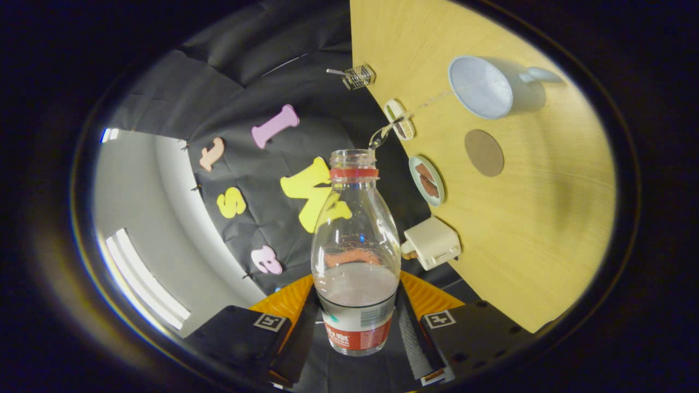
Q1. What is the true 3D distance from the round brown coaster at (x=484, y=153) to the point at (x=243, y=187)? (in centimeters) No need to be exact.
A1. about 104 cm

Q2. camera to the round brown coaster at (x=484, y=153) distance pls
(in centimeters) No need to be exact.
A2. about 24 cm

Q3. If I'm looking through this camera, how far away is the small round dish at (x=427, y=180)? (in centimeters) No need to be exact.
A3. about 56 cm

Q4. distance from camera to the point at (x=396, y=210)? (in centimeters) No need to be exact.
A4. about 85 cm

Q5. I need to know which of the point at (x=278, y=137) and the point at (x=341, y=180) is farther from the camera.
A5. the point at (x=278, y=137)

Q6. What is the distance between the camera and the point at (x=333, y=248)? (in centimeters) No need to be exact.
A6. about 10 cm

